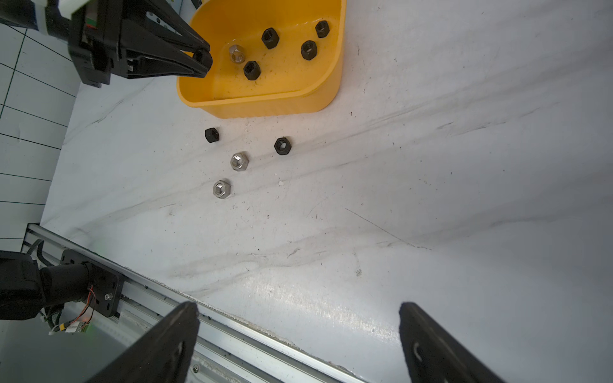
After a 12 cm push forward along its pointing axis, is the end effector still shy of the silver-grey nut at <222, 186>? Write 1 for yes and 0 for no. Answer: 1
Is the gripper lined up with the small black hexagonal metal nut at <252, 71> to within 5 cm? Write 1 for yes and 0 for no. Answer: 0
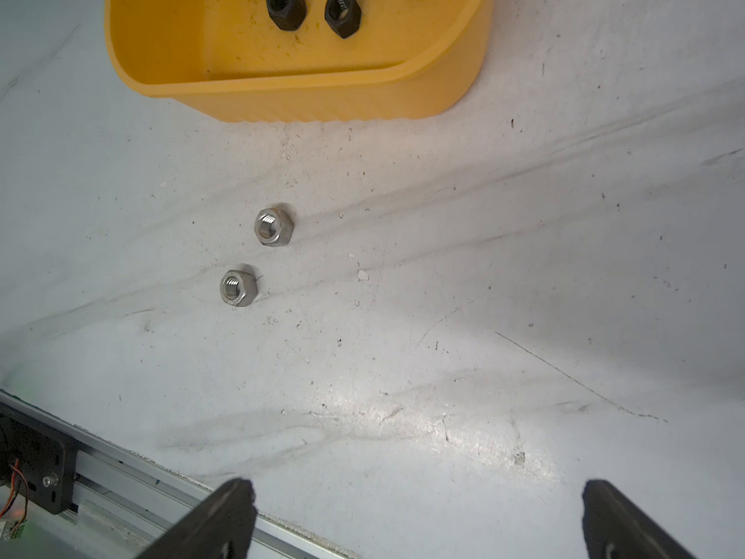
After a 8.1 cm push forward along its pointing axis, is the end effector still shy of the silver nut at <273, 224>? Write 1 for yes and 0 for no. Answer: 1
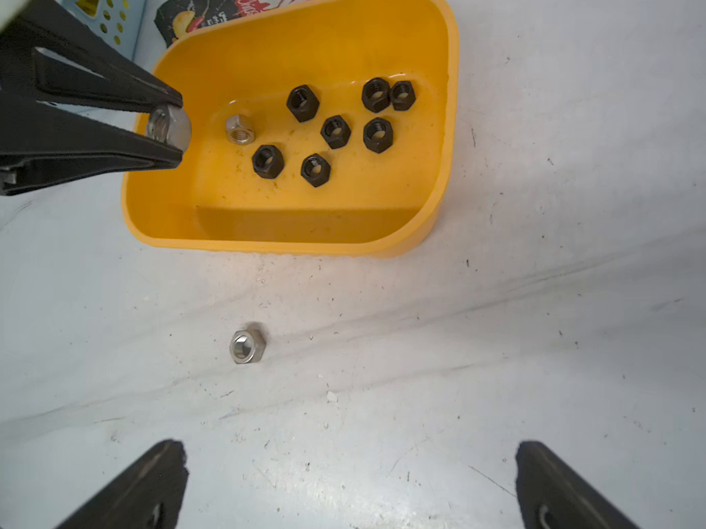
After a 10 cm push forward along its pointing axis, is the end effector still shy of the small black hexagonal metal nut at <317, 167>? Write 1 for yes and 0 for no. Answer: 1
